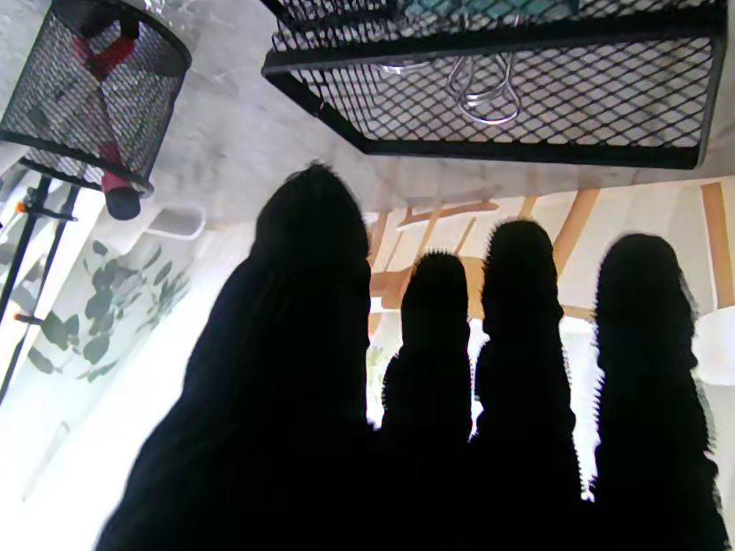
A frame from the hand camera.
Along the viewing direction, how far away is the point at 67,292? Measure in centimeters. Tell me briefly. From the lens, the point at 67,292 is about 114.2 centimeters away.
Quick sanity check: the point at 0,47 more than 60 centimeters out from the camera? no
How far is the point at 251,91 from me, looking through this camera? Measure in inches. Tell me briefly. Relative to the camera, the point at 251,91 sits at a depth of 14.3 inches.
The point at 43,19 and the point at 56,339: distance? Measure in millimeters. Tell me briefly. The point at 43,19 and the point at 56,339 sit about 946 millimeters from each other.
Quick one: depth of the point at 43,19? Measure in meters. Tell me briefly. In camera coordinates, the point at 43,19 has a depth of 0.315 meters.
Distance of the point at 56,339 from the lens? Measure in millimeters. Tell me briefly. The z-distance from the camera to the point at 56,339 is 1096 millimeters.
